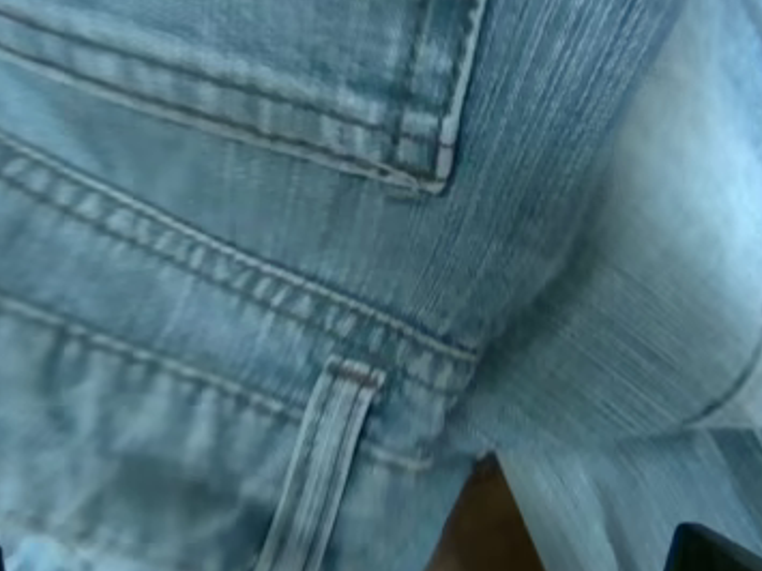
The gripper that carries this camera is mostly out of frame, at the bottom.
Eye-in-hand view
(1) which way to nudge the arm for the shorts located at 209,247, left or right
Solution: left
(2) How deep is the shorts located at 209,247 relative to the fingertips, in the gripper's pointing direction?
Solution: approx. 104 mm
